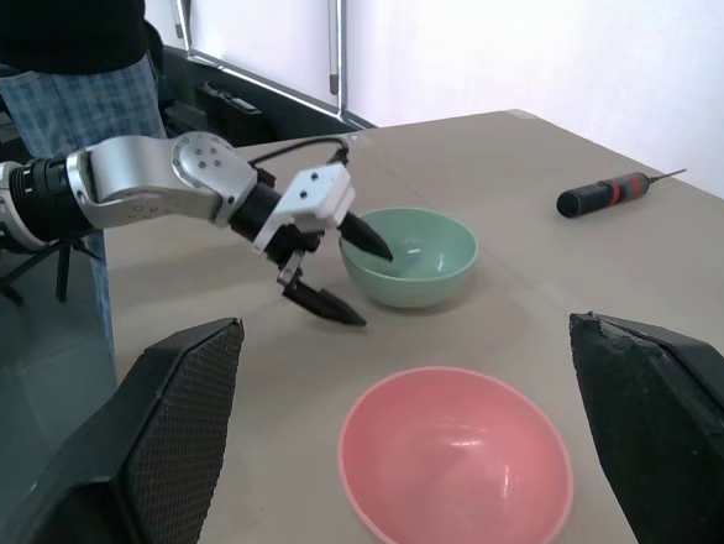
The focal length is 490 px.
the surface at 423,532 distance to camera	0.284 m.
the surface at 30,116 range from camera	0.858 m.
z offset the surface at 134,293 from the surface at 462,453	0.117 m.
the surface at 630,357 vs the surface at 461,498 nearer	The surface at 630,357.
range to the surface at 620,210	0.625 m.
